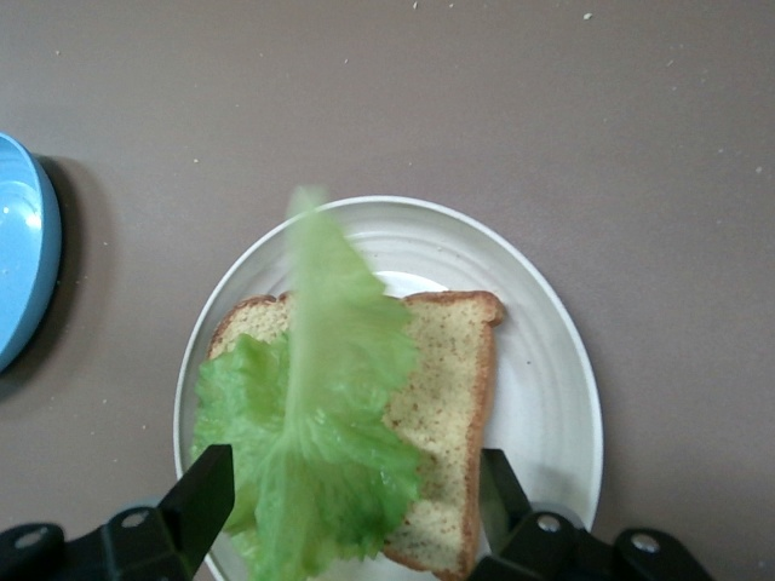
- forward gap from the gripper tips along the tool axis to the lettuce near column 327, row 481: 0.7 cm
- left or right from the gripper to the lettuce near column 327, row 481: left
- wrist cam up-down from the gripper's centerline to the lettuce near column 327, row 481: down 1.0 cm
